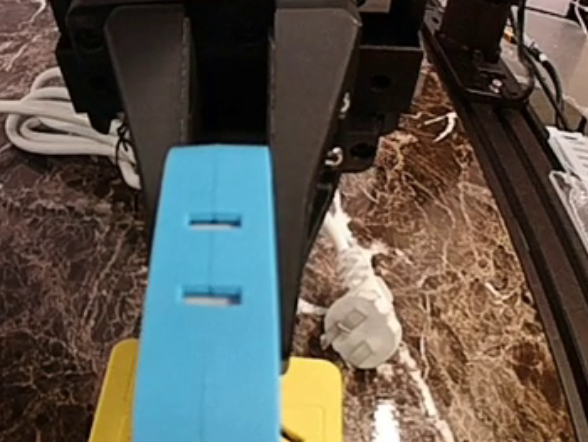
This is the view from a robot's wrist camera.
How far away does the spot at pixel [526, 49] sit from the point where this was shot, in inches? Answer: Approximately 21.5 inches
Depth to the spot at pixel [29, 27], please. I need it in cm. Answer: Approximately 45.7 centimeters
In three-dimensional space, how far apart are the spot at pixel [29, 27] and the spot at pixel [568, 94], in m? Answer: Approximately 0.517 meters
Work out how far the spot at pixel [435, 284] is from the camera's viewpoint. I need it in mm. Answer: Approximately 305 millimeters
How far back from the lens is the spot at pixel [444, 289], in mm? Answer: Approximately 303 millimeters
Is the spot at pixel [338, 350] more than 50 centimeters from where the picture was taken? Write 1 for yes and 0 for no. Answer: 0
